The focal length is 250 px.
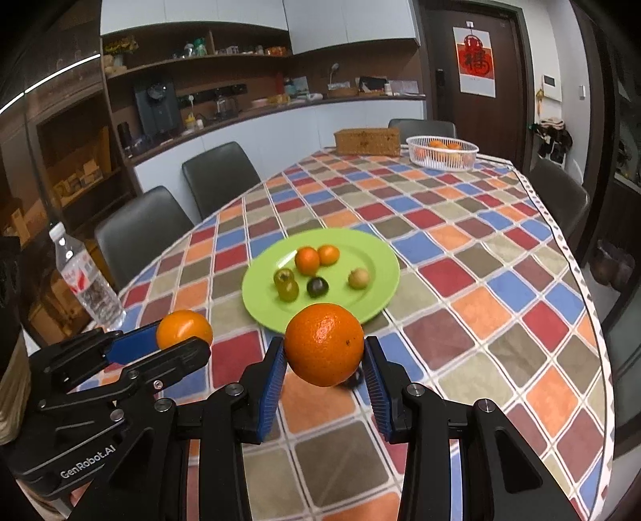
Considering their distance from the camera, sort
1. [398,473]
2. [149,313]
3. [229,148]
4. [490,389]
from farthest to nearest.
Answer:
1. [229,148]
2. [149,313]
3. [490,389]
4. [398,473]

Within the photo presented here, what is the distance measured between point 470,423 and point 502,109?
8.204ft

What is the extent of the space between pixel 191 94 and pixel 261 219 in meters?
1.44

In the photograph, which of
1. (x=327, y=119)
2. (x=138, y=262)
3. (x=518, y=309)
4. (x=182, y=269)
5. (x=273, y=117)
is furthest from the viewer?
(x=327, y=119)

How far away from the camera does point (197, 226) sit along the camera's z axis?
1.934ft

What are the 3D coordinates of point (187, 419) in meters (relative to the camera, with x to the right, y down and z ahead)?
(-0.045, 0.047, 0.062)

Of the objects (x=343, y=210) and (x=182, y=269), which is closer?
(x=182, y=269)

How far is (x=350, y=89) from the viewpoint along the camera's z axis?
161.1 centimetres

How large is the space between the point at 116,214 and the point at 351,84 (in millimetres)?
2055

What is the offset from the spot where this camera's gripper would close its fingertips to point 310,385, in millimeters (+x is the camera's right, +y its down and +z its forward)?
(-15, 75, 106)

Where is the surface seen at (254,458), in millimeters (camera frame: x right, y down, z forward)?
(-65, 170, 178)

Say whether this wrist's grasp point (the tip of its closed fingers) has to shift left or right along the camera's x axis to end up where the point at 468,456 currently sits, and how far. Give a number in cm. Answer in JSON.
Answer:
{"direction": "right", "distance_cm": 4.5}

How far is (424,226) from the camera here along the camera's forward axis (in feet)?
1.42

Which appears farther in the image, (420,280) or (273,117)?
(273,117)

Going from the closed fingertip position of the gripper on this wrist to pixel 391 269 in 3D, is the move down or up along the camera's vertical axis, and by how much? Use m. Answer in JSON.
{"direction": "up", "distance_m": 0.046}

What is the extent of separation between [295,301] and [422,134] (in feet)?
3.76

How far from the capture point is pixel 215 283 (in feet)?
1.28

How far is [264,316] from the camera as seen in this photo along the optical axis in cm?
29.3

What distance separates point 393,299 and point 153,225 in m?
0.90

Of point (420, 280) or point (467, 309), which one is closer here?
point (467, 309)

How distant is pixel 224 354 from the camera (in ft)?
0.91

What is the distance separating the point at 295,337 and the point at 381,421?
5.2cm

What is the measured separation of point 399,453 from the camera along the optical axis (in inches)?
6.61

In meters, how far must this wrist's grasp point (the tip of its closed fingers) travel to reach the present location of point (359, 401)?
0.12

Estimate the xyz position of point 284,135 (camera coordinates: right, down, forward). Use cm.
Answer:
(-27.6, -97.9, 150.4)

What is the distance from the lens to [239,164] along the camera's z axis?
1.13m

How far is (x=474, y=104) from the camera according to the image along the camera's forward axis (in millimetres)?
1477
